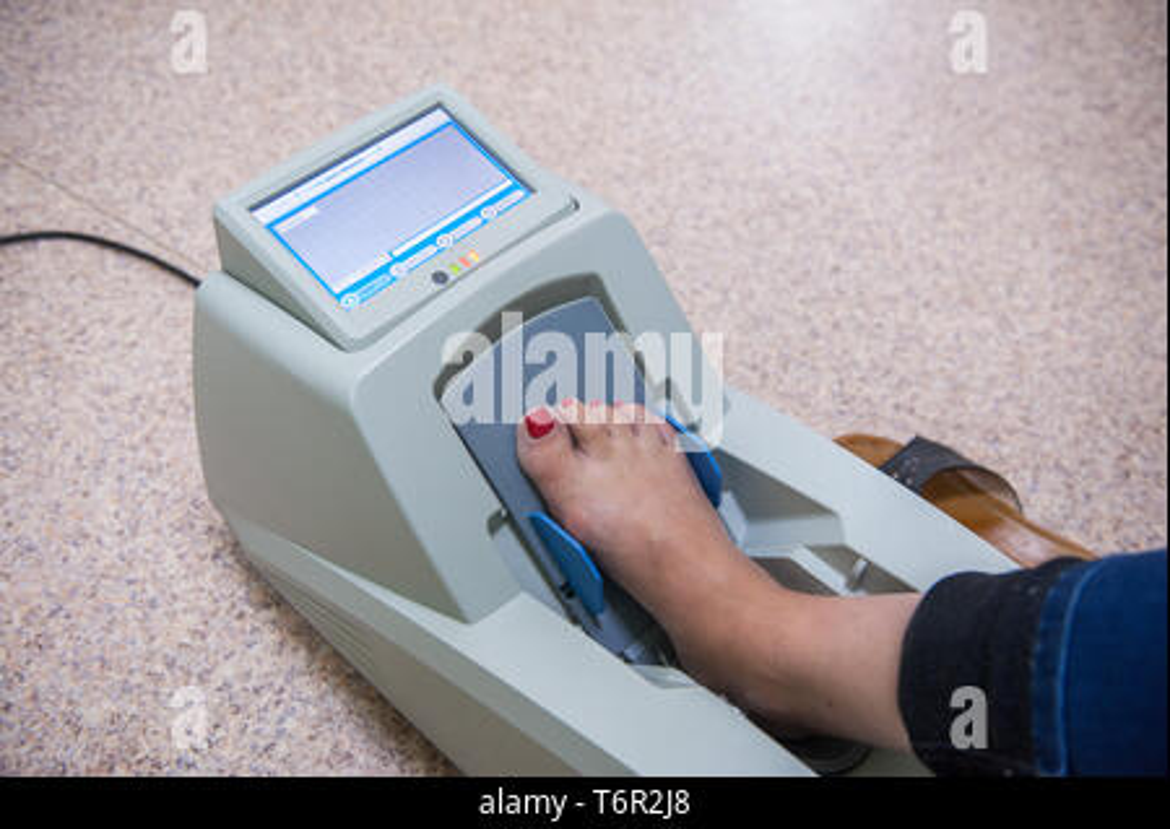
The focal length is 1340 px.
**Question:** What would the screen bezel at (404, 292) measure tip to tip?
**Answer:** Around 20.3 centimetres

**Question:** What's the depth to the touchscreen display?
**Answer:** Around 85.1 centimetres

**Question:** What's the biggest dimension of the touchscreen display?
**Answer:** Around 14.4 centimetres

